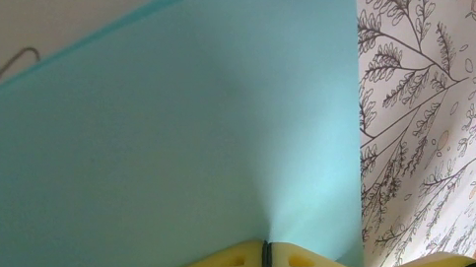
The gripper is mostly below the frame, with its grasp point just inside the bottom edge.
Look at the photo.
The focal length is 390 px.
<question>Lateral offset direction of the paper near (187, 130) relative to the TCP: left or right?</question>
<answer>left</answer>
